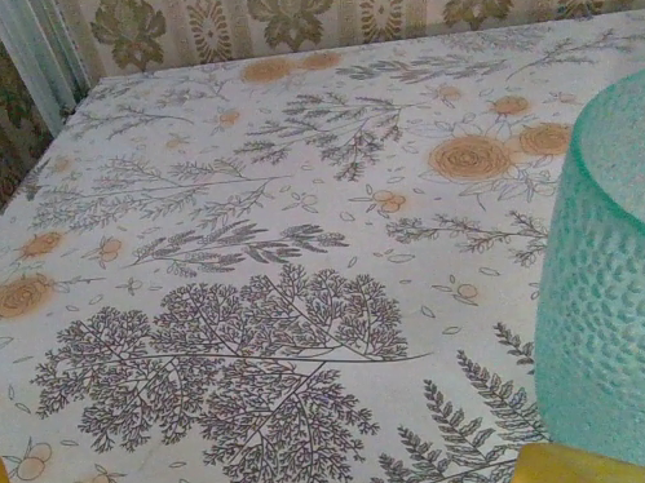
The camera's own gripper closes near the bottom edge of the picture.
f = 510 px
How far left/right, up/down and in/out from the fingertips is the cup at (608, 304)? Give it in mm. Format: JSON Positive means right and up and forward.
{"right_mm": 69, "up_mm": 26, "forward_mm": 19}
